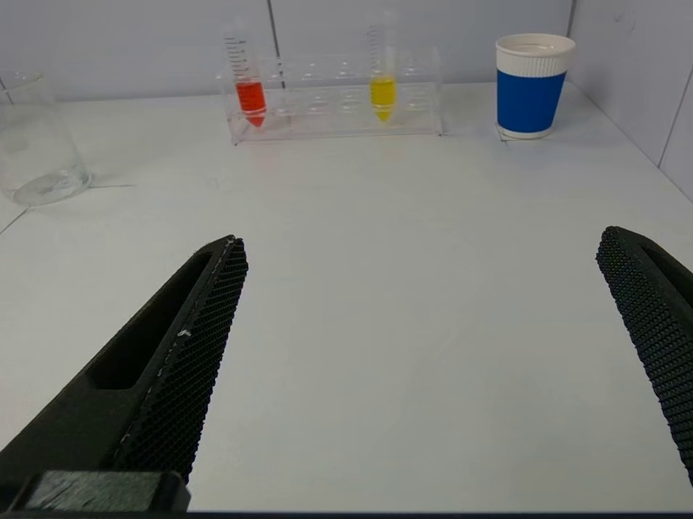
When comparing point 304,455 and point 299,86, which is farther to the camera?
point 299,86

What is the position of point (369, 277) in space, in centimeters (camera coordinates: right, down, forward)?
(1.7, 1.3, 33.5)

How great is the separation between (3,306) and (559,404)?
0.372 m

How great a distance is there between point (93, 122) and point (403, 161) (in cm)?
42.6

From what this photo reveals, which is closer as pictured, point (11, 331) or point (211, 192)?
point (11, 331)

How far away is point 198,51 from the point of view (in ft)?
2.177

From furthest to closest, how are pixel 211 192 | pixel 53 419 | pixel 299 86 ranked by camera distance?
pixel 299 86
pixel 211 192
pixel 53 419

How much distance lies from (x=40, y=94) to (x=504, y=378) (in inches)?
17.48

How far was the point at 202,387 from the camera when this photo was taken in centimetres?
9.6

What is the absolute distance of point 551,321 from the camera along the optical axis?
0.283 metres

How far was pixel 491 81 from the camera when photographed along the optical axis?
25.35 inches

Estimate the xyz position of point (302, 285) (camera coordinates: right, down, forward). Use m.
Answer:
(-0.030, 0.019, 0.335)

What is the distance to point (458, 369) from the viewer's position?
0.863 ft

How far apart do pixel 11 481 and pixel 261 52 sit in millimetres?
676

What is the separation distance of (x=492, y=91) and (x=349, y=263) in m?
0.395

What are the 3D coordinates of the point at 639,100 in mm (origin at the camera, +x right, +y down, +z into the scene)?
(296, -161, 451)

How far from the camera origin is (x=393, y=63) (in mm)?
536

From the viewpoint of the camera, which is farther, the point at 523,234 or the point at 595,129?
the point at 595,129

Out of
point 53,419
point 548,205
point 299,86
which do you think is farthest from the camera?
point 299,86

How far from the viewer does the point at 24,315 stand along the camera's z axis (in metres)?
0.340

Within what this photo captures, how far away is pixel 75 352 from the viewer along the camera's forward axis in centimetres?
30.7

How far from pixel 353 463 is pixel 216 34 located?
24.00 inches

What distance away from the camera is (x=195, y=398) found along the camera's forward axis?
93 mm
